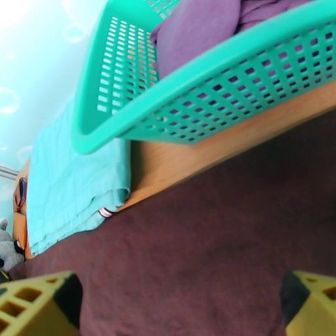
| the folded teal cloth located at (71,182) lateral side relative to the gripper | Left. |
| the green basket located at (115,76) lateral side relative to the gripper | Left. |
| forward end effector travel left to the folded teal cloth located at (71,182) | 0.198 m. |
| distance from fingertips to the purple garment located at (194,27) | 0.206 m. |
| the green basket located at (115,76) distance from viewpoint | 0.198 m. |
